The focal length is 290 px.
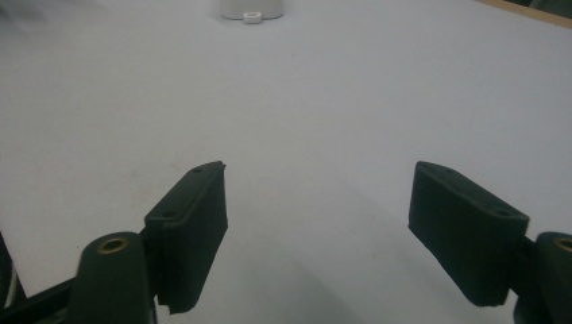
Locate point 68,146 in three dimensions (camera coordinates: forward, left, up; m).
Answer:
(0.189, 0.141, 0.010)

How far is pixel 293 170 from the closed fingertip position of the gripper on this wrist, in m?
0.07

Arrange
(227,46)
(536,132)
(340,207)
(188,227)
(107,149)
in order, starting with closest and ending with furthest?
(188,227) < (340,207) < (107,149) < (536,132) < (227,46)

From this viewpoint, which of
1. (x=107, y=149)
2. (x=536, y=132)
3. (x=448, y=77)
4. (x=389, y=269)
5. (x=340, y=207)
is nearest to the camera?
(x=389, y=269)

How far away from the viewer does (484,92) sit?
0.794 feet

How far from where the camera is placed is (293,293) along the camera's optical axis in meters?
0.13

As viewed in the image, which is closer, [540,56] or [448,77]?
[448,77]

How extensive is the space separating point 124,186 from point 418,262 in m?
0.17

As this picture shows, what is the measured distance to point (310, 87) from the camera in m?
0.24

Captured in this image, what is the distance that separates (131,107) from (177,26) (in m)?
0.13

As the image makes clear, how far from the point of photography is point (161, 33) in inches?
11.64

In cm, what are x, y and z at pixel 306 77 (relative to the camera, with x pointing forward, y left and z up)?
(25.0, -1.8, 7.1)

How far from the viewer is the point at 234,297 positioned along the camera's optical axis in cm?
13.2

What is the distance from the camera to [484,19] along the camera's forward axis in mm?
335

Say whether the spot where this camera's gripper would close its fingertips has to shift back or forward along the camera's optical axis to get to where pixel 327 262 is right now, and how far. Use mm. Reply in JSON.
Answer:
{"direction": "forward", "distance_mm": 32}

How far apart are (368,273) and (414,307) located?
0.02 metres

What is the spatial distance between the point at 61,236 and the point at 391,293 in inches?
6.53

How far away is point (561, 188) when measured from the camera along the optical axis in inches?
7.03

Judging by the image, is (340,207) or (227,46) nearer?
(340,207)

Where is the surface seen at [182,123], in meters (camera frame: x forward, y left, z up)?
(0.208, 0.073, 0.027)

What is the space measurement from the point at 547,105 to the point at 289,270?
0.805 ft

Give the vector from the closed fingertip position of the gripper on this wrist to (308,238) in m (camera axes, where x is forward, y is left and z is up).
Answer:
(0.040, -0.003, -0.033)

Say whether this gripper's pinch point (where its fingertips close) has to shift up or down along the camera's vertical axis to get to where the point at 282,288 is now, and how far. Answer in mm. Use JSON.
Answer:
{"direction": "down", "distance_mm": 52}

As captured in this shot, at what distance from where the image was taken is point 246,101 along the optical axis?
226 mm

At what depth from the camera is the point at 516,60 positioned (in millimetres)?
277

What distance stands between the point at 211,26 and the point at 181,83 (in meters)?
0.10

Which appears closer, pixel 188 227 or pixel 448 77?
pixel 188 227
